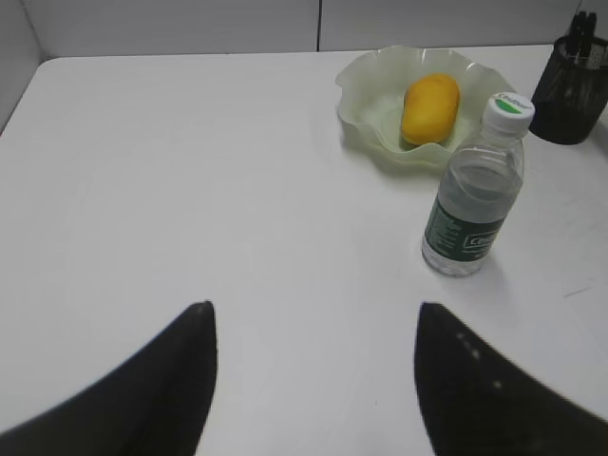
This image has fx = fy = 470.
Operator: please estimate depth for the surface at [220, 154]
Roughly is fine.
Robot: 54 cm
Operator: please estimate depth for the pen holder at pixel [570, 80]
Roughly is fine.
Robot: 52 cm
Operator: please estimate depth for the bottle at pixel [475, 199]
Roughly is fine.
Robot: 36 cm
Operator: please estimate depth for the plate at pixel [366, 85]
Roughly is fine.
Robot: 59 cm
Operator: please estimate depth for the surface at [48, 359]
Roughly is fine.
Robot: 37 cm
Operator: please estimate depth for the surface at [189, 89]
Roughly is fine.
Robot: 62 cm
